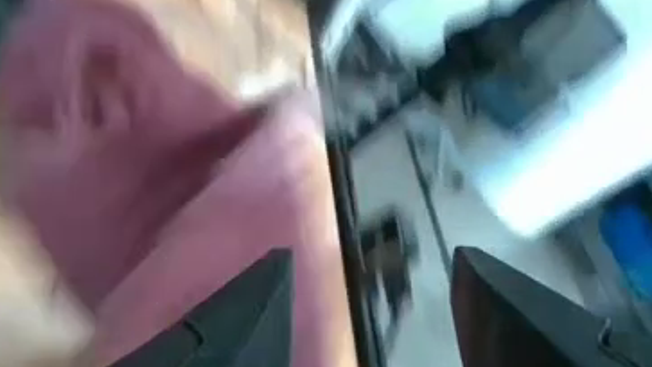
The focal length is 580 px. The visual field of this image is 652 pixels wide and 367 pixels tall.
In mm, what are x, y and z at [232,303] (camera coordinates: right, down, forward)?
(-13, 17, 81)

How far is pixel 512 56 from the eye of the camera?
36.49 inches

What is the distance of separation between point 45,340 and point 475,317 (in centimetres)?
25.5

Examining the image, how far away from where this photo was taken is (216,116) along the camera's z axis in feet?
1.353

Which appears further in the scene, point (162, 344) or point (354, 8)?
point (354, 8)

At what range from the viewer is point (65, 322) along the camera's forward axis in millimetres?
295

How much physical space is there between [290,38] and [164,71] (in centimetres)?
33.3

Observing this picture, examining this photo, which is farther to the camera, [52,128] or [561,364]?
[52,128]

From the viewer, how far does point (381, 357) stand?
18.49 inches

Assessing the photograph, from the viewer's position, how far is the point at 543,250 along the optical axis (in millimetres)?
3583

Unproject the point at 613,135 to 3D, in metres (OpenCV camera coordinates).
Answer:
(1.536, -0.257, 3.163)

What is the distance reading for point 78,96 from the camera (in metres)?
0.361

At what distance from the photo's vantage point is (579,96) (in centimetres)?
309.1

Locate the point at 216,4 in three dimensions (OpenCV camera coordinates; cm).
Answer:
(-12.1, -19.8, 63.3)

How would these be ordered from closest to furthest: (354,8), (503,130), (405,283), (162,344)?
1. (162,344)
2. (405,283)
3. (354,8)
4. (503,130)

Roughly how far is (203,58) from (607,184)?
3.308m

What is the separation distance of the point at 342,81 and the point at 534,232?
3.156 meters

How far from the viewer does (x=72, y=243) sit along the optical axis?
0.322 m

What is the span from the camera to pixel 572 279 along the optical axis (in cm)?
359.7

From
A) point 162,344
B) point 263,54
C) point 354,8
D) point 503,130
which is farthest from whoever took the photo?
point 503,130

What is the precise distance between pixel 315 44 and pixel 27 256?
543 millimetres

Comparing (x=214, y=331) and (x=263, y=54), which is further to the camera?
(x=263, y=54)

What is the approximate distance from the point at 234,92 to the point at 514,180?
10.181 feet
